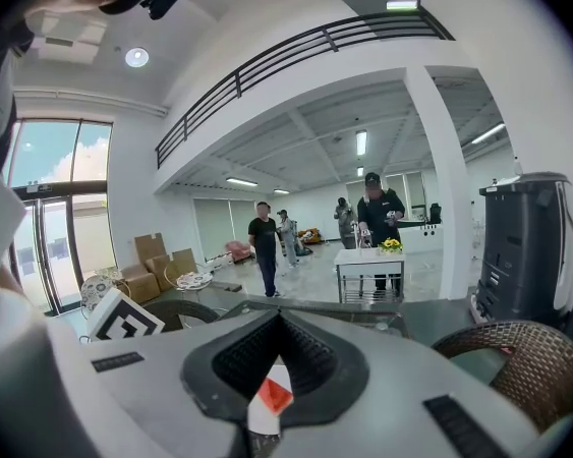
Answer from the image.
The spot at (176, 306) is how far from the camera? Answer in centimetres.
61 centimetres
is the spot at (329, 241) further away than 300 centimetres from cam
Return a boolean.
true
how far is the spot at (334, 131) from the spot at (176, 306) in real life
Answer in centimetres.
284 centimetres
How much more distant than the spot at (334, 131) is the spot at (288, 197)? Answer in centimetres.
371 centimetres
